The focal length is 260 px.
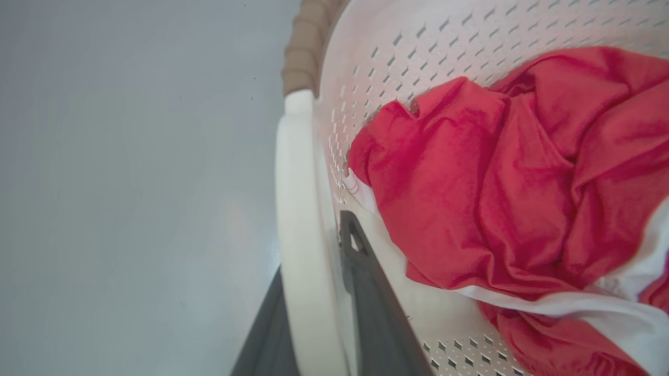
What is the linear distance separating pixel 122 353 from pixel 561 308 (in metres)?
0.551

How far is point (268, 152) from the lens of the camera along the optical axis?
1.330ft

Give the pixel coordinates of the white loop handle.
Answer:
(295, 209)

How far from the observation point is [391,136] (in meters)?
0.175

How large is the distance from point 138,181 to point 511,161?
0.478 m

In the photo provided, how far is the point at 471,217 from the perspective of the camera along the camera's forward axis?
0.572 ft

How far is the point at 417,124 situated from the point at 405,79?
0.031 meters

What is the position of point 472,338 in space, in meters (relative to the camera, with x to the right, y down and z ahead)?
(0.098, 0.111, 0.175)

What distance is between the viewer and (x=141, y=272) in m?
0.386

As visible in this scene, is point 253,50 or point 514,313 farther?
point 253,50

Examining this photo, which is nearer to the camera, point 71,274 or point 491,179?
point 491,179

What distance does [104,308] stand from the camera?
380mm

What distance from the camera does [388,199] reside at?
0.182 m

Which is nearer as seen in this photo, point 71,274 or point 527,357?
point 527,357

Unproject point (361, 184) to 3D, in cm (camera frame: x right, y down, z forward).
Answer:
(2.1, 0.3, 18.5)

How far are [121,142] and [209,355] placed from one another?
1.183 ft

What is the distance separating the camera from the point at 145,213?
39.1cm

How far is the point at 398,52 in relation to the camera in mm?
146
